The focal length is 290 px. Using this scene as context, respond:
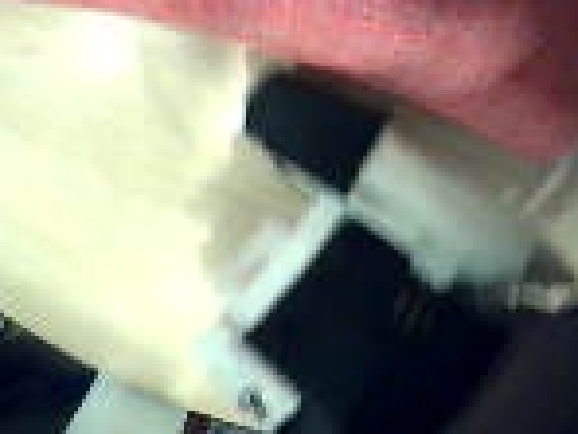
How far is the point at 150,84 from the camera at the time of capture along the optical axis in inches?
2.50

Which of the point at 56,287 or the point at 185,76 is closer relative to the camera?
the point at 185,76

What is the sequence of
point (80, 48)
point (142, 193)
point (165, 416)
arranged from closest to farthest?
point (80, 48)
point (142, 193)
point (165, 416)

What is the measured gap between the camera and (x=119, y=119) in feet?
0.226

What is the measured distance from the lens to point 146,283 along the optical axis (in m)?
0.114

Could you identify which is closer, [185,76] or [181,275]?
[185,76]

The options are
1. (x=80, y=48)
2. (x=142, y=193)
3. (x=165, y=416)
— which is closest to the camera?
(x=80, y=48)

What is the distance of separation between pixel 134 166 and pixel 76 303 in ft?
0.352

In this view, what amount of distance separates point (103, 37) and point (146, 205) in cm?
5.4

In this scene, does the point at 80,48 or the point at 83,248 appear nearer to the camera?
the point at 80,48

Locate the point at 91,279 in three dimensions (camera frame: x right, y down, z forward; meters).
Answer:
(-0.087, 0.034, 0.117)

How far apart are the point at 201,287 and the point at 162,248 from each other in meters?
0.023

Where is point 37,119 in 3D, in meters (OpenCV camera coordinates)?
(-0.079, -0.029, 0.066)

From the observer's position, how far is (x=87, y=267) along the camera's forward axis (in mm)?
111

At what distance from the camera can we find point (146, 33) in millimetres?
55

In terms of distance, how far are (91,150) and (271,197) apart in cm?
5.7

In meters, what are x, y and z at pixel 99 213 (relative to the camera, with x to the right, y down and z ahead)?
(-0.066, 0.001, 0.091)

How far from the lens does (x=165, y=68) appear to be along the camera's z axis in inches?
2.41

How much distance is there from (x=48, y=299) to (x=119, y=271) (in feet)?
0.248

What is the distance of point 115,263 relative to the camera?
4.24 inches

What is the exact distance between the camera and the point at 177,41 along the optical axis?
0.189ft

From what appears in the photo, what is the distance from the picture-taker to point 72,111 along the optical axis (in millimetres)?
66
